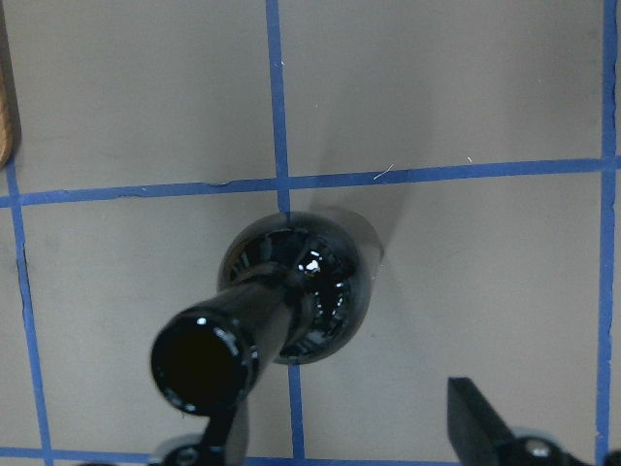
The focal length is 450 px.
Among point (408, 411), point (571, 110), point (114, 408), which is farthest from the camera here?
point (114, 408)

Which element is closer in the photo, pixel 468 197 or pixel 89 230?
pixel 468 197

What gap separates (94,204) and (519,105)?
350mm

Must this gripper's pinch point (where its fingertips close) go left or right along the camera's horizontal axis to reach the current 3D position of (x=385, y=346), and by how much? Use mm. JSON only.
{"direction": "right", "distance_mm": 45}

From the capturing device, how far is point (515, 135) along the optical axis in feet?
1.084

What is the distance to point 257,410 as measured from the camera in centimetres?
38.4

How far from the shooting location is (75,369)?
1.327 feet

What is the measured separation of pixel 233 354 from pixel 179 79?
0.286 metres

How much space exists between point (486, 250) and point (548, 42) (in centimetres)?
15.7

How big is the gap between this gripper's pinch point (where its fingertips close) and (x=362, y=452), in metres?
0.252

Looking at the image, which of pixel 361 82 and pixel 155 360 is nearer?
pixel 155 360

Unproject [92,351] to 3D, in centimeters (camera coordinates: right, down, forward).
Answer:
(-20.0, 10.9, 40.0)

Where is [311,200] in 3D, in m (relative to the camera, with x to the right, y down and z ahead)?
(-0.003, -0.024, 0.357)

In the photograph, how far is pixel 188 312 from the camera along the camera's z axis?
0.144 metres

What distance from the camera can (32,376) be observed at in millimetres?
411

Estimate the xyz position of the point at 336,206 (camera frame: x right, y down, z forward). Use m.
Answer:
(0.016, -0.019, 0.354)

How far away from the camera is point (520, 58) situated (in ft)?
1.063

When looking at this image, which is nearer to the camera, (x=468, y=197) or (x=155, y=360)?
(x=155, y=360)

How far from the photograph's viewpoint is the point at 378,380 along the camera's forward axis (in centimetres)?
36.7

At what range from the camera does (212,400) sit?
14.0cm

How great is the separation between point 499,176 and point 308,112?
0.153 meters

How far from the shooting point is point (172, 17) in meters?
0.355

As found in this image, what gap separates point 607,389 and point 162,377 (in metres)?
0.345

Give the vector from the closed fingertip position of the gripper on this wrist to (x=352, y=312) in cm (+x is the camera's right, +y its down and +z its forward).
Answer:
(0.6, -2.1, 5.2)

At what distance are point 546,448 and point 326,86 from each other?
0.293 meters

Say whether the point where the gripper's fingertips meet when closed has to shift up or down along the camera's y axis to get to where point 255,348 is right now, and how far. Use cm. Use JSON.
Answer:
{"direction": "up", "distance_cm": 2.3}

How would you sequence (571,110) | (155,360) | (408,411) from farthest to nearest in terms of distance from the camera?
(408,411), (571,110), (155,360)
